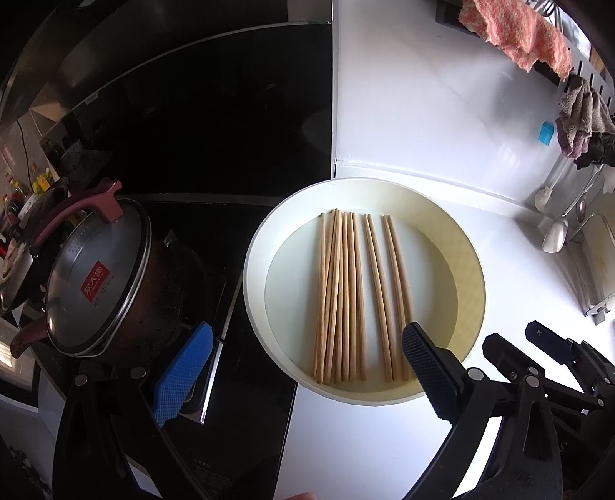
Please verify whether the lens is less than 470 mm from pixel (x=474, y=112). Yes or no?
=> Yes
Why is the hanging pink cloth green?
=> It's pink, not green.
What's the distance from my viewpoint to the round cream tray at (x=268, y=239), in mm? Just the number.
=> 294
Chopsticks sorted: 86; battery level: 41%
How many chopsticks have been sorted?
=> 86 chopsticks
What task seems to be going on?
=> The robot seems to be handling chopsticks in a round basin.
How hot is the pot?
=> I can't tell the pot's temperature from a photo.
